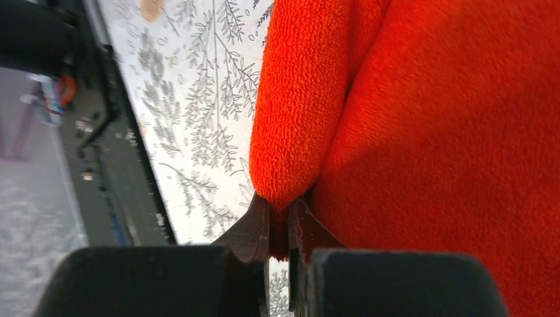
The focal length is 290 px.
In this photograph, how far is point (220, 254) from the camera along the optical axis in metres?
0.034

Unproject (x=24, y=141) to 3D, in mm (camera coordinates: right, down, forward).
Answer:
(-330, -26, 361)

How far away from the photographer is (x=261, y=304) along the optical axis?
0.193ft

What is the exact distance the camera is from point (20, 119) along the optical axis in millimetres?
364

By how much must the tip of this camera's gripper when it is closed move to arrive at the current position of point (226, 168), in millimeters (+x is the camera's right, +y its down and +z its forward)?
(-37, -13, 44)

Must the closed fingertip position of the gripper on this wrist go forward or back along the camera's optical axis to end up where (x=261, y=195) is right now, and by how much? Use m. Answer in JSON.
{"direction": "back", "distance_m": 0.025}

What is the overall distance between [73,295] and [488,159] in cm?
12.8

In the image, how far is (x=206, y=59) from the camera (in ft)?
0.656

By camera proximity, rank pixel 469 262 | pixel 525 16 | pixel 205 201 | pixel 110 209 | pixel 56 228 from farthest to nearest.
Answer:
1. pixel 56 228
2. pixel 110 209
3. pixel 205 201
4. pixel 525 16
5. pixel 469 262

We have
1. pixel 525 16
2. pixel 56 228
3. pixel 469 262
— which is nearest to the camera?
pixel 469 262

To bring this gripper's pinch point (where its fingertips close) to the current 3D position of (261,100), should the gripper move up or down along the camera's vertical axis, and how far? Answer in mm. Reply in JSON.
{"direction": "up", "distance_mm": 43}

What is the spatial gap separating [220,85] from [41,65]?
0.195m

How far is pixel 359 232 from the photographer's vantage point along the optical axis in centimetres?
12.6

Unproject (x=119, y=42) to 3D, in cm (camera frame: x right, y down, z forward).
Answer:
(-14.5, -10.6, 25.2)

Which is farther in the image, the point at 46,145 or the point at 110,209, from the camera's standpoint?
the point at 46,145

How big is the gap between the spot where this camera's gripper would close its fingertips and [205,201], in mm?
78

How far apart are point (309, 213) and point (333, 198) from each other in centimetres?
2.4

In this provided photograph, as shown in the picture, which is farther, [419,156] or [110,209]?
[110,209]

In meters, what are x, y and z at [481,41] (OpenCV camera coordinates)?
(0.075, -0.045, 0.107)

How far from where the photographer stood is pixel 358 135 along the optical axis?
0.122m

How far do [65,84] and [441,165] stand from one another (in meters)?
0.336

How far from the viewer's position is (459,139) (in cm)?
11.2

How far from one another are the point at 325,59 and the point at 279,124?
0.031 meters

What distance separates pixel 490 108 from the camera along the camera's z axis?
0.107 meters

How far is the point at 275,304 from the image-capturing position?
6.87 inches

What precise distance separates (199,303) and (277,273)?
3.92 inches

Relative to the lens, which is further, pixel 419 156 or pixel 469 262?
pixel 419 156
